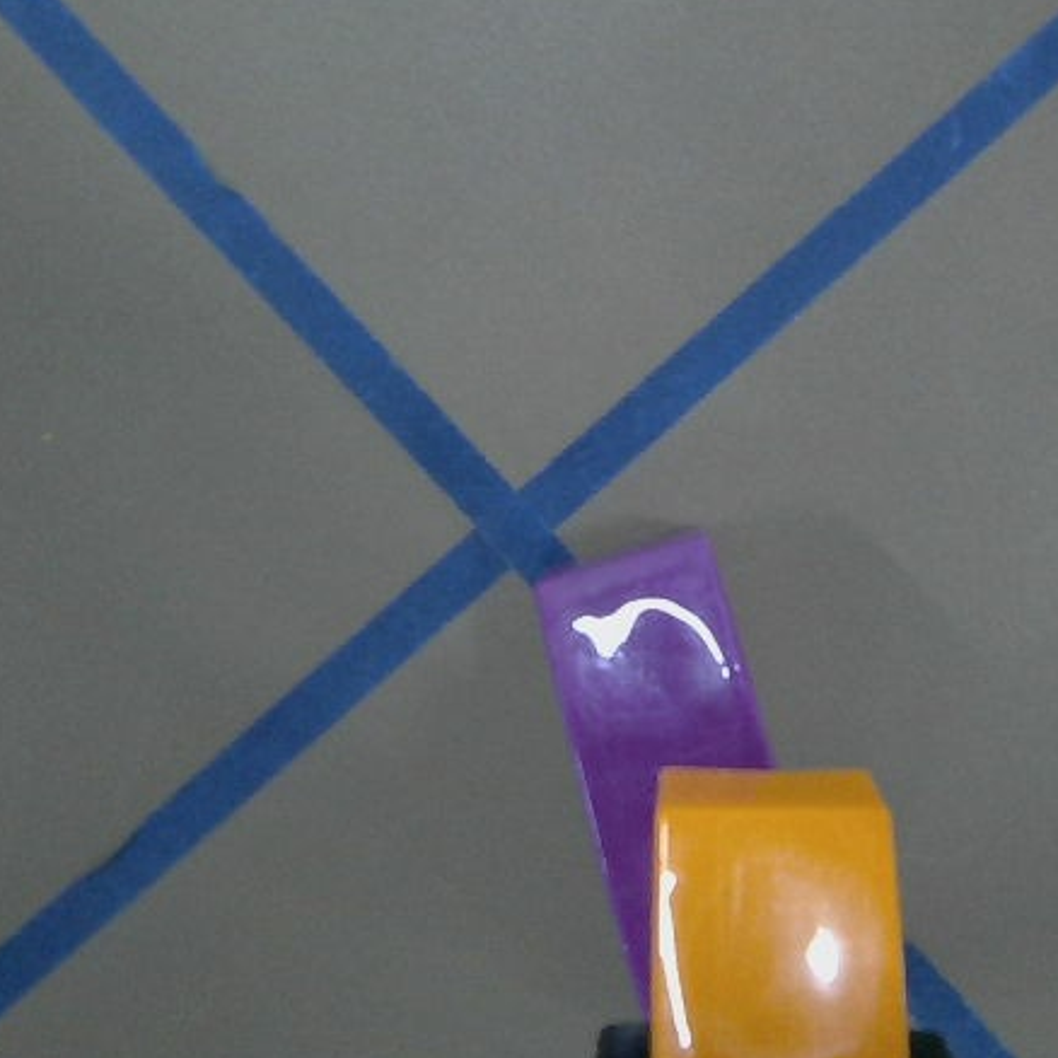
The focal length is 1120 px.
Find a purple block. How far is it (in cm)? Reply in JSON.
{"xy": [650, 684], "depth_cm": 19.1}
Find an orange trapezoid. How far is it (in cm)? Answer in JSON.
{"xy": [776, 911], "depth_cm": 13.9}
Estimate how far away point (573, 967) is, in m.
0.211
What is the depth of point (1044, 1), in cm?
20.8
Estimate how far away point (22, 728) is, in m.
0.205
